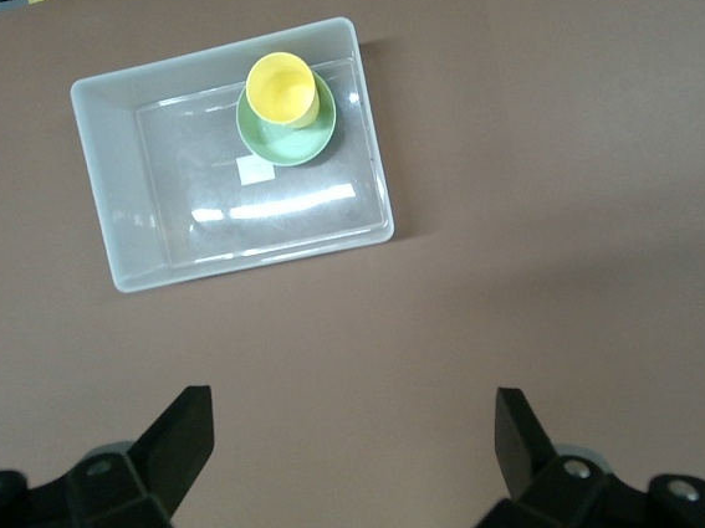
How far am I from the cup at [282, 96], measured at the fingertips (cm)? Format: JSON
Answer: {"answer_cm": 42.9}
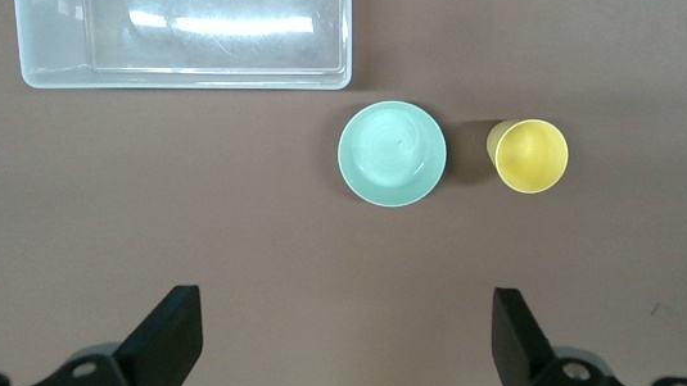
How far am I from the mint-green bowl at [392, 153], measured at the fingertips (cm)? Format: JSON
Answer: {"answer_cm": 42.9}
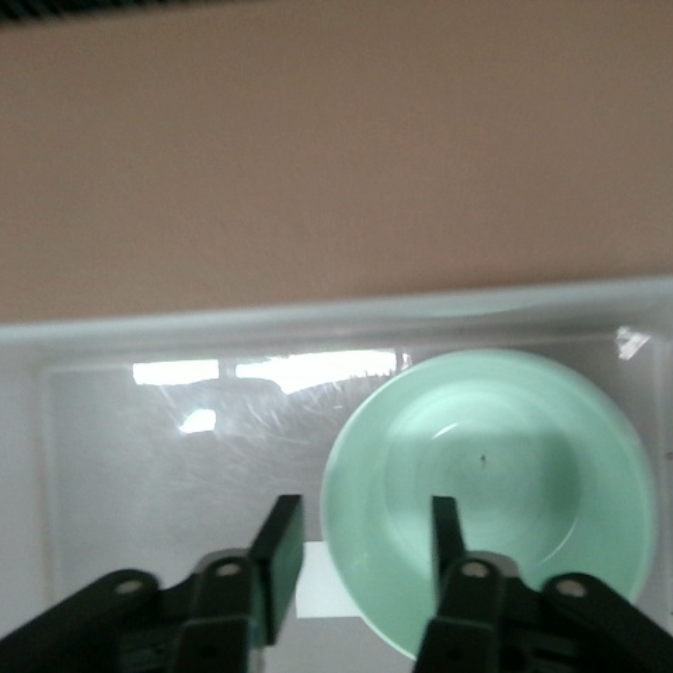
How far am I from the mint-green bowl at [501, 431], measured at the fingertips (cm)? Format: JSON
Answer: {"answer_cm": 10.0}
